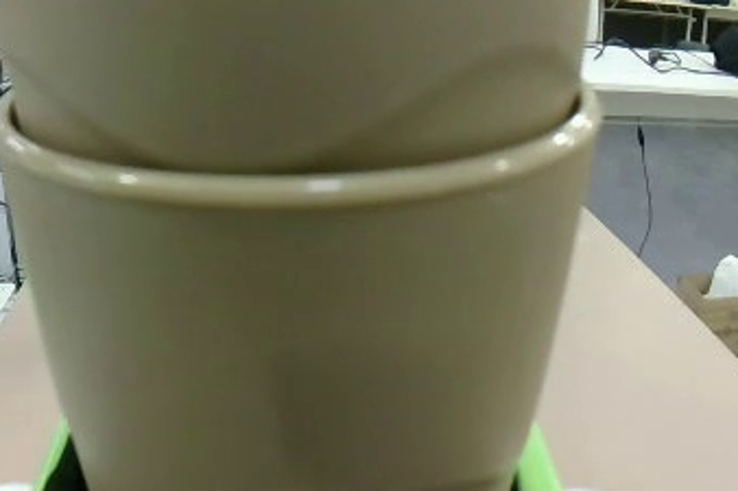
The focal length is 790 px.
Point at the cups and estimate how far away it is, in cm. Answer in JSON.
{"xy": [287, 369], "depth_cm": 7.8}
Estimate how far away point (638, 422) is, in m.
0.462
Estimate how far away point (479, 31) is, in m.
0.068
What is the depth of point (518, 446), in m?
0.098
